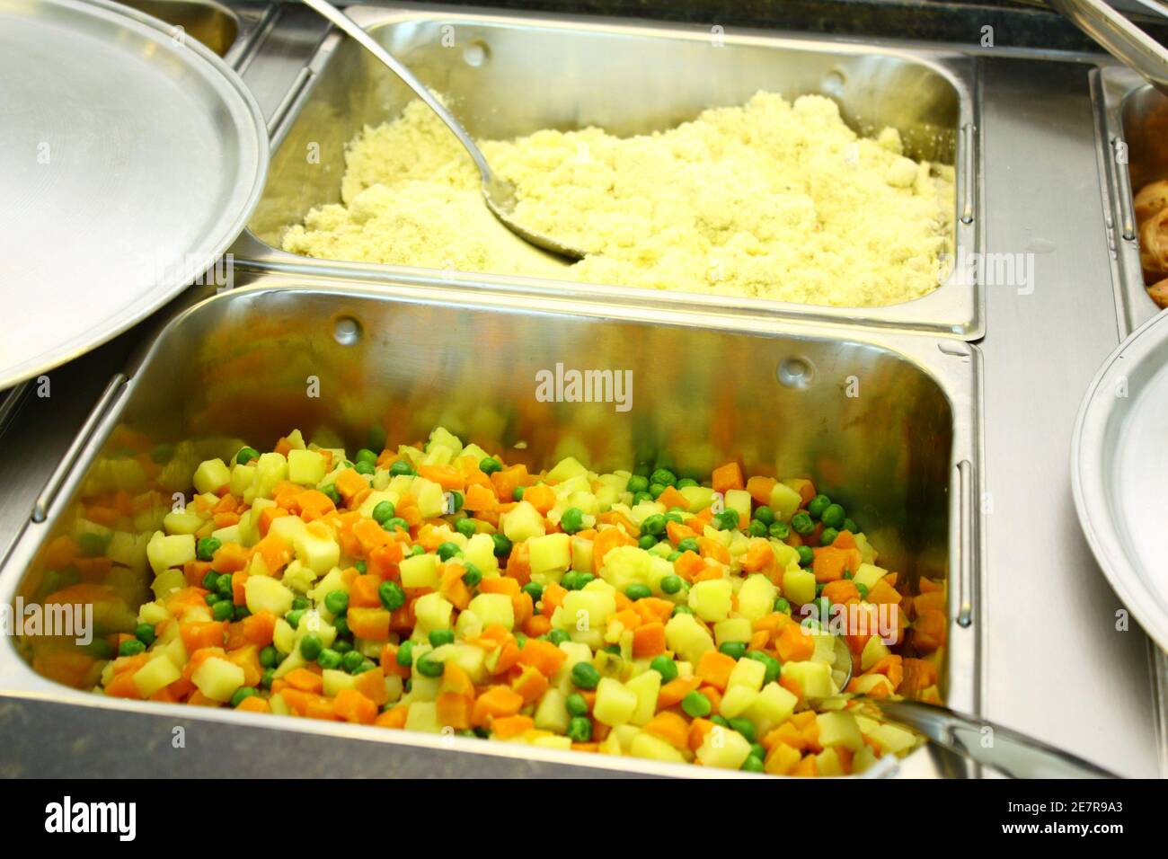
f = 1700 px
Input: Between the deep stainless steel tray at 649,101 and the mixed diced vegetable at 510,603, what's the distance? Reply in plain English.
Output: Between the deep stainless steel tray at 649,101 and the mixed diced vegetable at 510,603, the distance is 307 millimetres.
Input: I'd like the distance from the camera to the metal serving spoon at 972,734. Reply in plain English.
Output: The depth of the metal serving spoon at 972,734 is 508 millimetres.
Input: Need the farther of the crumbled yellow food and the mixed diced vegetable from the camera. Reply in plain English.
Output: Depth comparison of the crumbled yellow food and the mixed diced vegetable: the farther is the crumbled yellow food.
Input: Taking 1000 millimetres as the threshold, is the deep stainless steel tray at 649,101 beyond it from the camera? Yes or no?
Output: No.
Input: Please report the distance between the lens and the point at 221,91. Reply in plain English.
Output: From where the picture was taken, the point at 221,91 is about 693 millimetres away.
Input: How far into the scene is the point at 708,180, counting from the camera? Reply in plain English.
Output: In camera coordinates, the point at 708,180 has a depth of 735 millimetres.
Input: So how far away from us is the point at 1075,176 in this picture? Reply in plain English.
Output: The point at 1075,176 has a depth from the camera of 711 millimetres.
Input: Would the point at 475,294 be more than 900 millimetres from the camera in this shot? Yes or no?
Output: No.
